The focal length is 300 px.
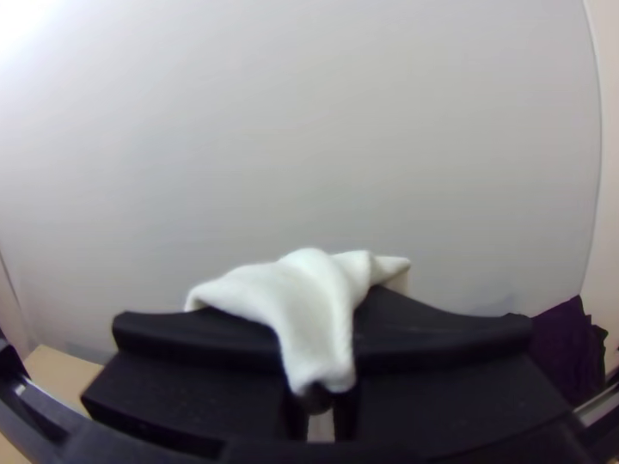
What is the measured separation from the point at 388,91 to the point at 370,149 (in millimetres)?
102

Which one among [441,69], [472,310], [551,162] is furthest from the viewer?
[472,310]

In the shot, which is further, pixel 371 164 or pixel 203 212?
pixel 203 212

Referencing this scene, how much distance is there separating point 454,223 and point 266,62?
0.431m

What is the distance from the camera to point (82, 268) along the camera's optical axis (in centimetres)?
58.1

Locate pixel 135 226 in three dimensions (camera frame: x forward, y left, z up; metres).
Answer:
(0.528, 0.355, 0.002)

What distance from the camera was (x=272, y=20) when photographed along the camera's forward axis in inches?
15.32

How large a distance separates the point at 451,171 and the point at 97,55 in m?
0.741

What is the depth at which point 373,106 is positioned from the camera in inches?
17.03

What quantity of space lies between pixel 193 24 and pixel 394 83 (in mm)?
368

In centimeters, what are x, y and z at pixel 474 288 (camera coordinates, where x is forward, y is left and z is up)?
(53.9, -33.8, -12.6)

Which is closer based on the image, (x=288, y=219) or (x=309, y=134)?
(x=309, y=134)

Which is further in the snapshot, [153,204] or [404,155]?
[153,204]

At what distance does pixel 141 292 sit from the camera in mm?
581

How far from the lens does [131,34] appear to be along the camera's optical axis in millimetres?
398

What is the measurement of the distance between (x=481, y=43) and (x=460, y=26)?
0.049 meters

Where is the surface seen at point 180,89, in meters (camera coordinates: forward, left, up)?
(0.435, 0.228, 0.240)

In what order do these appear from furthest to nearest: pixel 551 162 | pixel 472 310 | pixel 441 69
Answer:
pixel 472 310 → pixel 551 162 → pixel 441 69

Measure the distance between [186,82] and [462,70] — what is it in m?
0.482

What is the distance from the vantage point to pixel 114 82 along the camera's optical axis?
431 mm

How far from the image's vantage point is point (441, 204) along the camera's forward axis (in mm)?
481

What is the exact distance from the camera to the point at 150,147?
473 mm

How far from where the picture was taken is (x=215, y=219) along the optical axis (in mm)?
511
